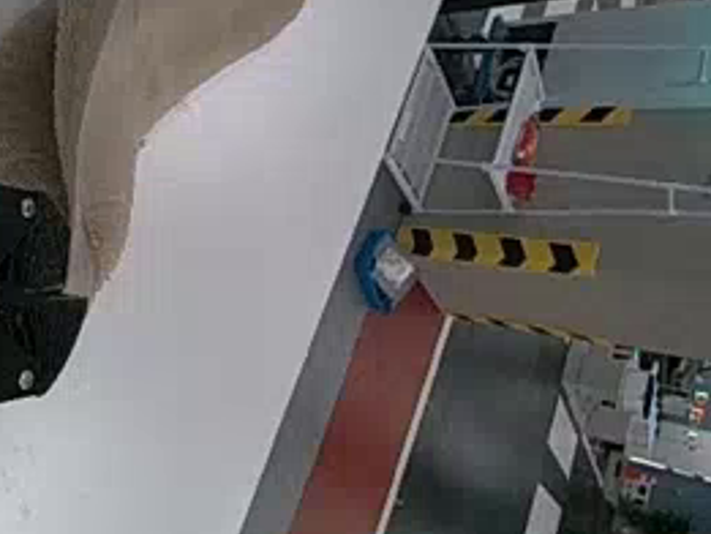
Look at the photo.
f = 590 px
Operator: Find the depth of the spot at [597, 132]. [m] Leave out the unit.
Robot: 2.502
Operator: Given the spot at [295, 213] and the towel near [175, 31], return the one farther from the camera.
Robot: spot at [295, 213]
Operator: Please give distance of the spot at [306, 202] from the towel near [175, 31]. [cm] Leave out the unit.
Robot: 24.1
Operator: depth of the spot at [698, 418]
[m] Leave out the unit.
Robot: 11.213
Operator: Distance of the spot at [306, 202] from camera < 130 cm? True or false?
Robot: True
